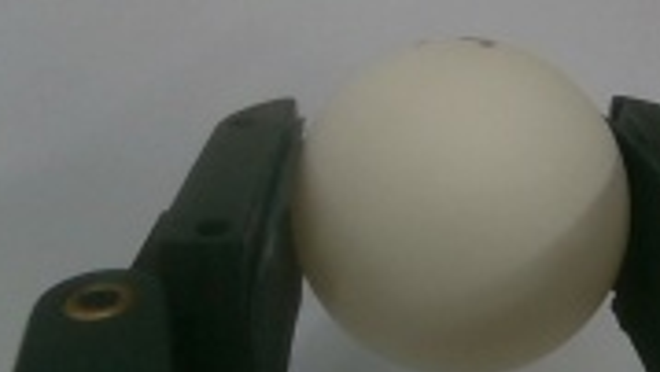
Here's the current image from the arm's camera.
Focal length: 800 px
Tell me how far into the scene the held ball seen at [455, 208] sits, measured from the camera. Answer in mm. 69
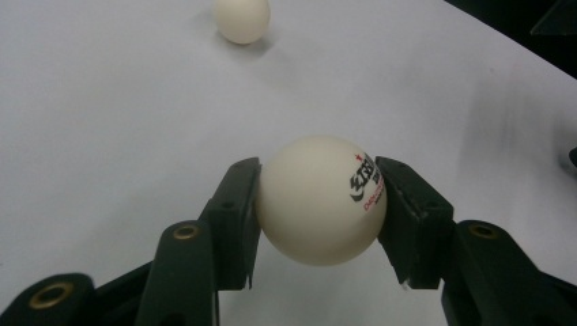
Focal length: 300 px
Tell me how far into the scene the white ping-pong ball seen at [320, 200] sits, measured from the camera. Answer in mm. 62
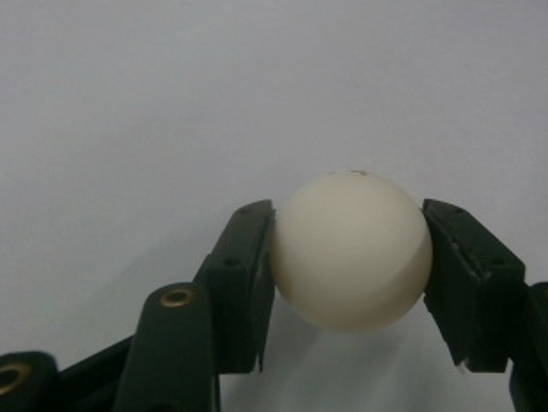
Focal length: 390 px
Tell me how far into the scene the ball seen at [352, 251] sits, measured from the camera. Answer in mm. 67
